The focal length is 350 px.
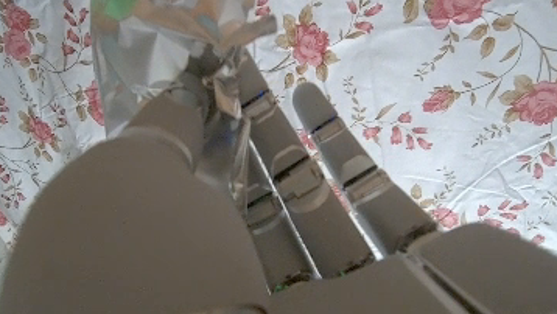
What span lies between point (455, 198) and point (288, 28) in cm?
36.6

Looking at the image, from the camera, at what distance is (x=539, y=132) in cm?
53.4

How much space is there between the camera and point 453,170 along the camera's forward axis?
576 millimetres

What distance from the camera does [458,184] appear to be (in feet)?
1.91

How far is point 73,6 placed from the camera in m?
0.59

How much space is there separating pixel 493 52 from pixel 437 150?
0.454ft

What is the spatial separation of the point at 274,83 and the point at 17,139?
0.58 m

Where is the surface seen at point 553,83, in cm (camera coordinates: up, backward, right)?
(8.6, -51.0, 36.0)

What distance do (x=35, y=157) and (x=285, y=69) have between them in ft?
1.93

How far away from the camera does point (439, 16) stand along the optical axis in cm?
50.9

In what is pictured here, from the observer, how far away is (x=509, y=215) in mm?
585

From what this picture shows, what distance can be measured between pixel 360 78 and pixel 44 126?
630mm

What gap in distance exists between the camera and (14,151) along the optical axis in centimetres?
72.3

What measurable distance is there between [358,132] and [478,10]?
0.682 ft

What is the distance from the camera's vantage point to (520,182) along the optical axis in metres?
0.56

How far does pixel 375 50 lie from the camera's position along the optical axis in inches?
21.08

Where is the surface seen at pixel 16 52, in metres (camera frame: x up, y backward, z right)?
(0.184, -0.641, -0.505)

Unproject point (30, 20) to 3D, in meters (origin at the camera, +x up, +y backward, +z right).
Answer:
(0.226, -0.615, -0.453)
